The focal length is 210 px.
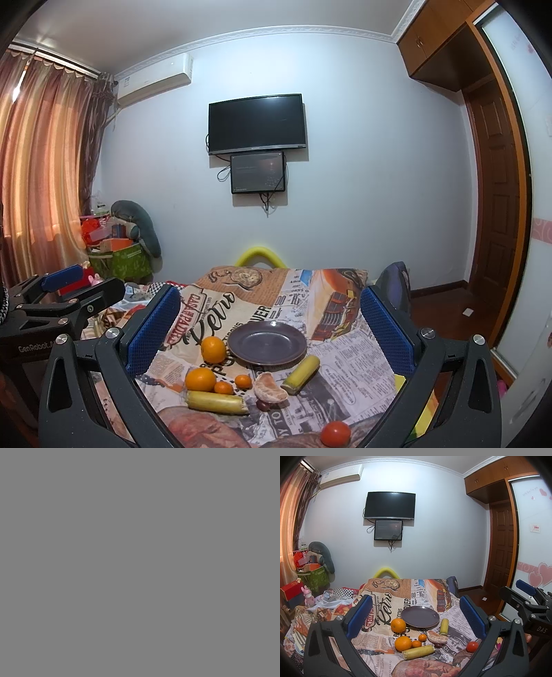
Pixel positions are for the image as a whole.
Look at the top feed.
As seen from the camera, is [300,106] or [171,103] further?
[171,103]

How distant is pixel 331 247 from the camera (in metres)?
1.577

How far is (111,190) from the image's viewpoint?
1.704 metres

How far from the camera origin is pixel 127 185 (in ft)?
5.498

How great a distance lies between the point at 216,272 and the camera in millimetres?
851

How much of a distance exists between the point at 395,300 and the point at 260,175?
1.334 meters

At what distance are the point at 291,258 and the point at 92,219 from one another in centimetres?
183.4

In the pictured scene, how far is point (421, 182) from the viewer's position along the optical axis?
1.414 m

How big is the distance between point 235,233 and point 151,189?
865 mm

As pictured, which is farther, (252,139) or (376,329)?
(252,139)

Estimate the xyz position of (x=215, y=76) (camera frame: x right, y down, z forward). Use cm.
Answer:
(-47.3, -131.5, 145.4)

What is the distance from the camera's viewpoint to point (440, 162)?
136.0 centimetres

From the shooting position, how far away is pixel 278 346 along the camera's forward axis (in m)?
0.471

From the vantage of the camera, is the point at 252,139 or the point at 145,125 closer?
the point at 252,139

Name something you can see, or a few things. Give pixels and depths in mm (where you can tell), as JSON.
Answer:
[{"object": "empty dark purple plate", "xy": [267, 342], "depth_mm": 490}, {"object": "tomato", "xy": [335, 432]}]

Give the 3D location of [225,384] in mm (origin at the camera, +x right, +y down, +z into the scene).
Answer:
(-84, 293, 316)

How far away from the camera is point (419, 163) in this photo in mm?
1391

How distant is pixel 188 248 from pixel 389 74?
2.349m
